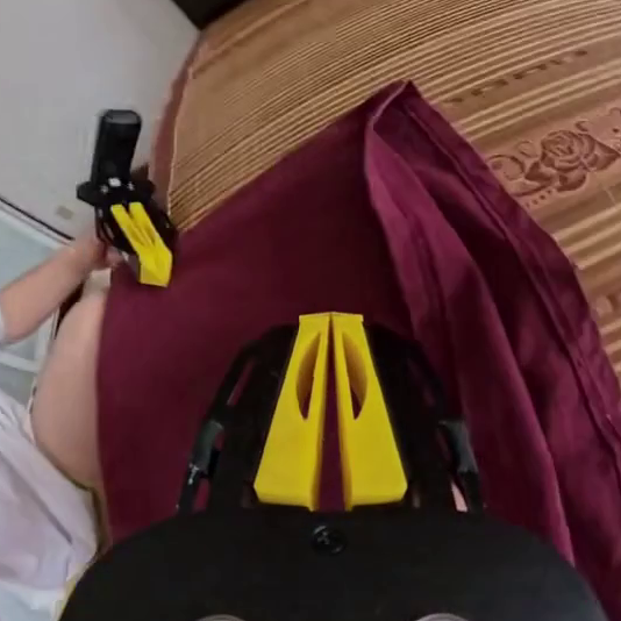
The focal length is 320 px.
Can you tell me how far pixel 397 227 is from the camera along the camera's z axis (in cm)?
17.5

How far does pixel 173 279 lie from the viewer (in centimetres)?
27.5

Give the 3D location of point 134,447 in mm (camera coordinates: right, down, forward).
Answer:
(-145, 114, 237)

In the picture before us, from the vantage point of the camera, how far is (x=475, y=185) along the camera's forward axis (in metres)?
0.163

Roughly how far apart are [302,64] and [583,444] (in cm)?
44.4

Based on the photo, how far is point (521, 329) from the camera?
0.431 feet

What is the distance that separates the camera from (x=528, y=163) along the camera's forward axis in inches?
6.08

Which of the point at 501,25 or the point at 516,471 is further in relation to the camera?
the point at 501,25

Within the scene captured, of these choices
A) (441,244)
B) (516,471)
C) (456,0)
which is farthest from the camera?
(456,0)

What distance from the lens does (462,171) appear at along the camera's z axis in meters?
0.169

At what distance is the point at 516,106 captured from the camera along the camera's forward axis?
168 millimetres

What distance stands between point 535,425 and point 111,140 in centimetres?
35.9

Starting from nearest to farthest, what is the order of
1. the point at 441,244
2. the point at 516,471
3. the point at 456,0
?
1. the point at 516,471
2. the point at 441,244
3. the point at 456,0

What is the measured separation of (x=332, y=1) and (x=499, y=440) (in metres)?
0.606

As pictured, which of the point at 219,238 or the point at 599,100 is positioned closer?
the point at 599,100

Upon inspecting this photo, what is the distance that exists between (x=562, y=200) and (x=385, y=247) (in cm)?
10.5

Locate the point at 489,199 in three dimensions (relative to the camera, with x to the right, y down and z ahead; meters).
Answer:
(0.099, -0.060, 0.157)

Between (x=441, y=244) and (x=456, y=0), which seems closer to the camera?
(x=441, y=244)

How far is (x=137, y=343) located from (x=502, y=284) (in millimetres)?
284

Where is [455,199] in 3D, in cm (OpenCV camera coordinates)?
(8.1, -6.1, 16.5)

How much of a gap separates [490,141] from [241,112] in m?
0.298

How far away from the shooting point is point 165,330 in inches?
10.12

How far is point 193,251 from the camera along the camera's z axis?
27.3cm
